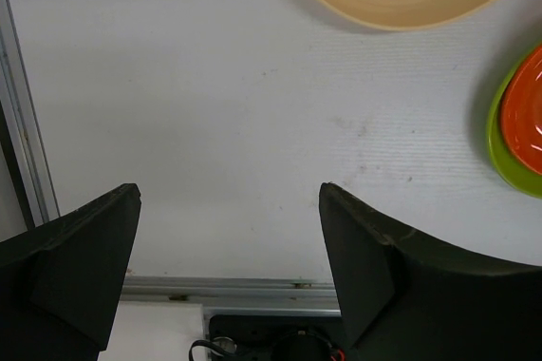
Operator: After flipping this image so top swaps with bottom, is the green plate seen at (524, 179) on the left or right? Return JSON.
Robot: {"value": "right"}
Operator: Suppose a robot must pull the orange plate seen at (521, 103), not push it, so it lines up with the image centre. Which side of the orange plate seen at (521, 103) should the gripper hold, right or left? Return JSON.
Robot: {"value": "left"}
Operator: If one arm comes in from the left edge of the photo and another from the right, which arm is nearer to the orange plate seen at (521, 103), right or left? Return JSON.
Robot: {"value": "right"}
